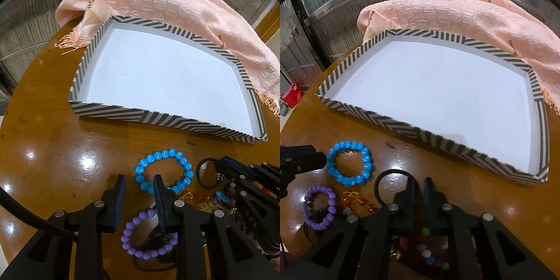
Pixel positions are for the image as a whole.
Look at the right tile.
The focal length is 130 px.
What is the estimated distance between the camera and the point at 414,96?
0.563 ft

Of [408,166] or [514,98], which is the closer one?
[408,166]

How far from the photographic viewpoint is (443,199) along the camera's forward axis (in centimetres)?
8.7

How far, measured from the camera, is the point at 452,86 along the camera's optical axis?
17.6 cm

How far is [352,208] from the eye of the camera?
11.7cm

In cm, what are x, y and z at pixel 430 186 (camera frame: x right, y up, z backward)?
(0.9, -3.9, -10.7)

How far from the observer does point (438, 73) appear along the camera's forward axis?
190mm

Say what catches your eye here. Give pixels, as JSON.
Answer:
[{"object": "black hair tie", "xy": [382, 178]}]

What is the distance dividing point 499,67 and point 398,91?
0.671 ft

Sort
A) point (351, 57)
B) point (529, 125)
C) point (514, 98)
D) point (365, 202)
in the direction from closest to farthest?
point (365, 202) → point (529, 125) → point (514, 98) → point (351, 57)

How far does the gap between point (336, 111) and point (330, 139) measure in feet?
0.165

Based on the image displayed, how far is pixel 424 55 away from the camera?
215 mm

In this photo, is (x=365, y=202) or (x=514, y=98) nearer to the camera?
(x=365, y=202)

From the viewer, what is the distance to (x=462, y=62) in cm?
20.2

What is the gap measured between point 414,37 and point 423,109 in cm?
20.3

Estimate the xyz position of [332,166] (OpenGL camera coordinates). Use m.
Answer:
(-0.108, -0.031, -0.135)

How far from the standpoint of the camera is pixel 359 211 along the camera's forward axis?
116mm

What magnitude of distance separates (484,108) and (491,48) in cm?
14.6
